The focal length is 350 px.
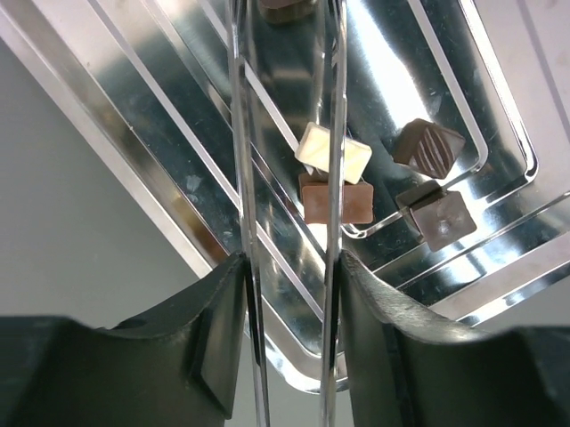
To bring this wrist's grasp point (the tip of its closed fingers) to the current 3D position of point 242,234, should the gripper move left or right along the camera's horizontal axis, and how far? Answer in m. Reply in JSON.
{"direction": "left", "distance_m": 0.028}

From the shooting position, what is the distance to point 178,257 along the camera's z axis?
20.7 cm

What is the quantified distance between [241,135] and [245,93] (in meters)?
0.021

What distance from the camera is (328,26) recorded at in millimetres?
170

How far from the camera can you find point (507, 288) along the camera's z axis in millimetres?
211

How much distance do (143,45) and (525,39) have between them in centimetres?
19.1

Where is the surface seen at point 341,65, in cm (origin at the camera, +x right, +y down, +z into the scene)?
(2.6, -7.5, 17.6)

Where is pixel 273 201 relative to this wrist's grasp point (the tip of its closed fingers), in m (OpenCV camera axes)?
(-0.010, -0.026, 0.048)

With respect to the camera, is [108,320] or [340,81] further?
[108,320]

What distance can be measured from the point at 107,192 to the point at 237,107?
88 mm

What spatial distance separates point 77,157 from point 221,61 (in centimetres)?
9.3

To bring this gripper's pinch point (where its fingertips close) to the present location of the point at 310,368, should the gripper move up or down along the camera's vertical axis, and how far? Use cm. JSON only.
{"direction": "down", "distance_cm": 8.3}

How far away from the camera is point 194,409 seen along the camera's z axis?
0.072 meters

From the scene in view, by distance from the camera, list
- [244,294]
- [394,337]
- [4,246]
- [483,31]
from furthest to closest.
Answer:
1. [4,246]
2. [483,31]
3. [244,294]
4. [394,337]

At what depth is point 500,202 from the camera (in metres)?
0.200

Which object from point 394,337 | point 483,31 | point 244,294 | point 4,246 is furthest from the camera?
point 4,246

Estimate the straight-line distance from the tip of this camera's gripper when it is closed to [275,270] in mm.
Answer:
64

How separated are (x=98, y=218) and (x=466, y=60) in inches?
8.55

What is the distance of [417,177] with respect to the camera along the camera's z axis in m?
0.194

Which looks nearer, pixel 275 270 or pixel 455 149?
pixel 455 149

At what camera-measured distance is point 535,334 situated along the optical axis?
0.108ft

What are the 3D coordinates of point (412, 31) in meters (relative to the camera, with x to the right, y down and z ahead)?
(0.061, -0.091, 0.172)

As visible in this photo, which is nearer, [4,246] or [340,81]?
[340,81]

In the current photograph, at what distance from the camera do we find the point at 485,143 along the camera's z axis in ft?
0.622

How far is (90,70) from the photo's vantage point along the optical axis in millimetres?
173

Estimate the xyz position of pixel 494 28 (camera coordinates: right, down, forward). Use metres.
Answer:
(0.102, -0.092, 0.171)

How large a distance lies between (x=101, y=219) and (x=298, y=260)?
117 mm
